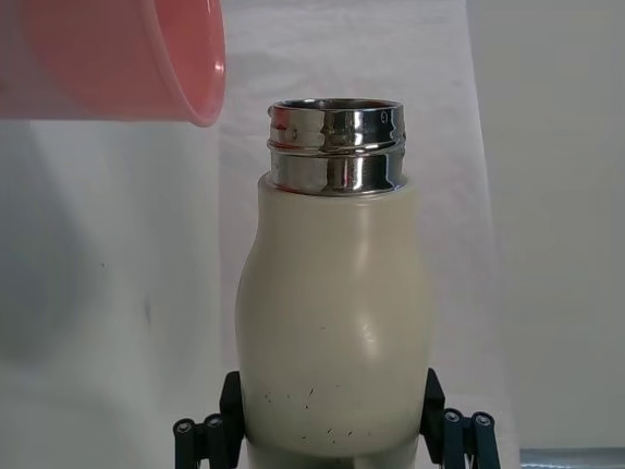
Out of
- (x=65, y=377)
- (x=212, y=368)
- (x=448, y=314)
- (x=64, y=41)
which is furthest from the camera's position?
(x=448, y=314)

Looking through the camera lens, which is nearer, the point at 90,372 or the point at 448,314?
the point at 90,372

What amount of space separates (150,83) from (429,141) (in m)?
0.460

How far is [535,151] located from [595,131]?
102mm

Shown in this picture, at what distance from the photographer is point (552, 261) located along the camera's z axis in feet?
2.331

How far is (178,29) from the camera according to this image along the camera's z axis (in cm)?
14.9

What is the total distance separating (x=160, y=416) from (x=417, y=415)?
0.194 metres

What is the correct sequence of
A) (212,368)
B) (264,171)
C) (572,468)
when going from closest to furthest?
(212,368) < (264,171) < (572,468)

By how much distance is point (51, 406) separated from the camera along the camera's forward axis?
0.567 ft

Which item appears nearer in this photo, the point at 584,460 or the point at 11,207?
the point at 11,207

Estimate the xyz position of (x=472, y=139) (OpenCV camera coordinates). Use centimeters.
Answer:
(19.3, -11.5, 52.0)

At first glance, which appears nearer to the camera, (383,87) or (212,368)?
(212,368)

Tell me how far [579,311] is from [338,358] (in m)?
0.715

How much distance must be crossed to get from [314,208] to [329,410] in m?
0.064

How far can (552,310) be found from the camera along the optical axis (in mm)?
698

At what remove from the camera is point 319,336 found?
12.6 centimetres

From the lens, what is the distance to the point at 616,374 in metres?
0.669

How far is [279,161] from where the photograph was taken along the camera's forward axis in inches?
4.92

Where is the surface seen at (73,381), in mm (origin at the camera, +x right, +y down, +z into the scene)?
(-106, 65, 188)

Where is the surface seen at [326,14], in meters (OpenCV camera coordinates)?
(0.018, -0.287, 0.564)

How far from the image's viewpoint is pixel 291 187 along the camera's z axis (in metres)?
0.123

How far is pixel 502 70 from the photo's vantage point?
773mm

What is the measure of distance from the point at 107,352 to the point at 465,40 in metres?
0.544
